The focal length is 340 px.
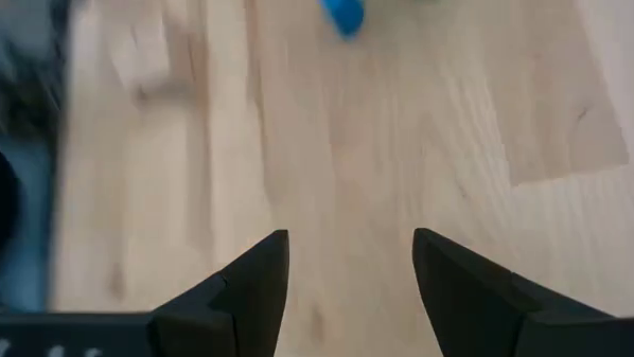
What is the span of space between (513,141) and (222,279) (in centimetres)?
16.1

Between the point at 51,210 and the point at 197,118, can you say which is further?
the point at 51,210

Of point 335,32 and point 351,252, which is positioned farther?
point 335,32

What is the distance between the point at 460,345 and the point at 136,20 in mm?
363

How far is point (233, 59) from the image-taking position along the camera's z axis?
0.259 m

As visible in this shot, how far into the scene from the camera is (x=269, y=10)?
25.4cm

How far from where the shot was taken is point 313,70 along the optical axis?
0.228 metres

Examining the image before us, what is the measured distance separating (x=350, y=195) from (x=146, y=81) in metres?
0.203

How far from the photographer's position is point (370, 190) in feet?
0.645

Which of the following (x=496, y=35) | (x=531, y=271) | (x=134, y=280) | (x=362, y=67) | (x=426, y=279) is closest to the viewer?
(x=426, y=279)

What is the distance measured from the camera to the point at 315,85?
22.6 centimetres

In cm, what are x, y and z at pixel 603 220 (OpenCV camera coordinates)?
(12.7, 1.9, 15.1)

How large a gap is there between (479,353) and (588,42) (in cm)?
17.3

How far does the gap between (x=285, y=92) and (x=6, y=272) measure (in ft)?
1.020

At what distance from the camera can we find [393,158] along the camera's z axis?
0.195m

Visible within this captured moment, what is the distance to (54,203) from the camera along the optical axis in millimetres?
315

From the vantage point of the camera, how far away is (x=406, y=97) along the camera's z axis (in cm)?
19.9

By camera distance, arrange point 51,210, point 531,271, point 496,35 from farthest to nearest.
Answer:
point 51,210
point 496,35
point 531,271

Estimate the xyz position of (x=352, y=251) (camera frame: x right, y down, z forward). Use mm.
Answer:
(20, 41, 194)

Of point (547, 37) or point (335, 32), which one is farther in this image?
point (335, 32)

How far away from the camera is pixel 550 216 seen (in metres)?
0.159

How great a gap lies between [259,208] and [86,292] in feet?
0.575

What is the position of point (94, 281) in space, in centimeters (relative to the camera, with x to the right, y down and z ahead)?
(-18.0, 8.4, 27.4)
